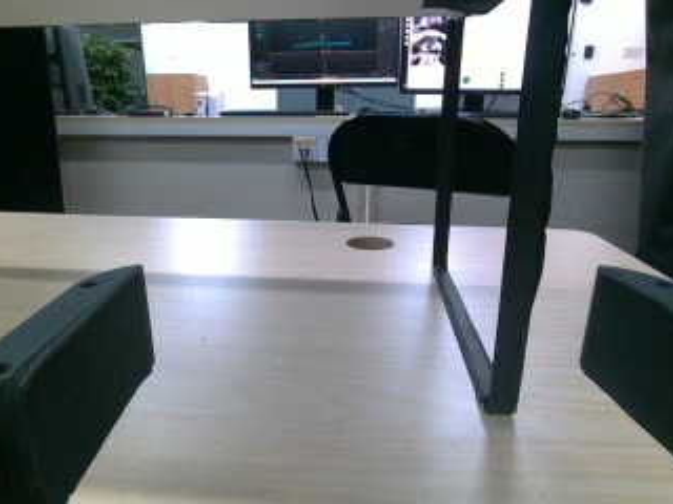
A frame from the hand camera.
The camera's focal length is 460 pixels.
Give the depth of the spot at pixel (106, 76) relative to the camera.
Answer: 3.64 meters.
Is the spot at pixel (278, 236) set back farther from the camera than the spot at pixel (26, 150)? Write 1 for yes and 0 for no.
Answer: 0
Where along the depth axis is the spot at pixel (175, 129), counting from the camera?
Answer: 1.59 meters.
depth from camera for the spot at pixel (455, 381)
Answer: 0.25 meters.
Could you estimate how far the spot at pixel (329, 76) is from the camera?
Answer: 1.86 meters.
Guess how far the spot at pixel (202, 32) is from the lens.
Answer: 3.84 meters.
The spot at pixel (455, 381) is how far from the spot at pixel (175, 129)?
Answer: 1.56 meters.
